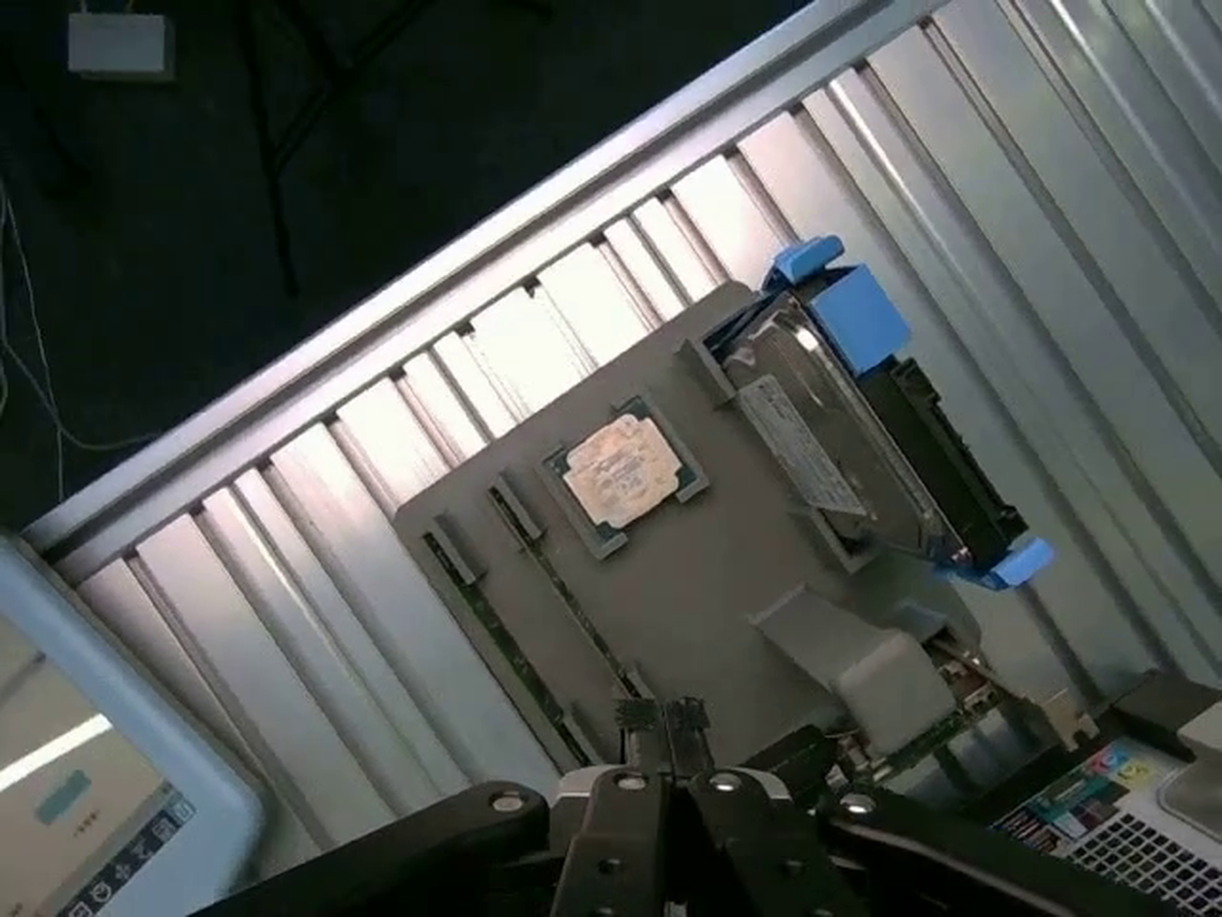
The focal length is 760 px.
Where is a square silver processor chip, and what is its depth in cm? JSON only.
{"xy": [619, 474], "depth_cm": 35.0}
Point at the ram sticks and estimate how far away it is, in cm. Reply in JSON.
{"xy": [558, 598], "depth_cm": 36.1}
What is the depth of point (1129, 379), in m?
0.376
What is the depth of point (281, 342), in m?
1.180
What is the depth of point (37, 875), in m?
0.334
